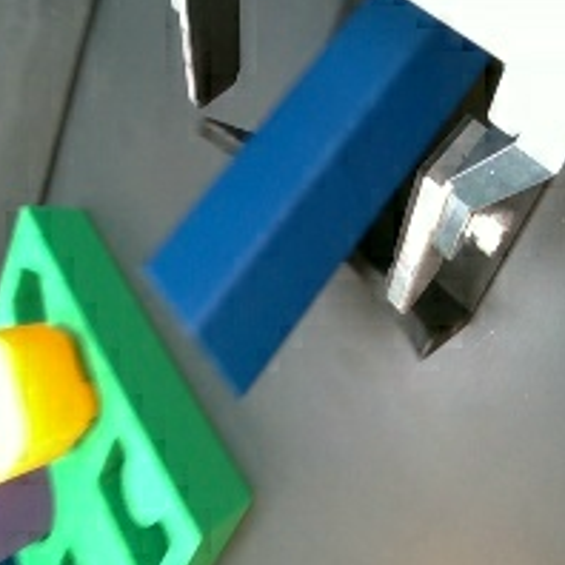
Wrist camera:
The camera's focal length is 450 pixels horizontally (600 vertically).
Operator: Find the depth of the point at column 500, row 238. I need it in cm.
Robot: 19.6 cm
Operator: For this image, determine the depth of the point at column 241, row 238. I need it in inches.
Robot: 5.3 in
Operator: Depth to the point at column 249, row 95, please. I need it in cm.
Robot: 27.4 cm
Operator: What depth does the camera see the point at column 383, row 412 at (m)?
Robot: 0.236 m
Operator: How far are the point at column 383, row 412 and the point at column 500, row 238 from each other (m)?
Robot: 0.087 m
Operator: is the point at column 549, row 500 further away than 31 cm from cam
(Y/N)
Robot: N
